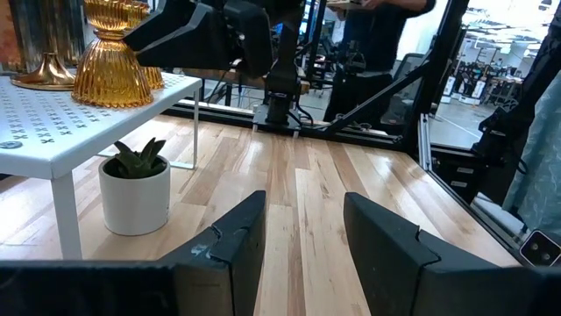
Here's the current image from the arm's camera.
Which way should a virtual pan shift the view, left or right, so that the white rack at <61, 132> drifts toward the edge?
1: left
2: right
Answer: 2
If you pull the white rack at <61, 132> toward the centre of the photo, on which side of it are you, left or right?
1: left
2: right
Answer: 2
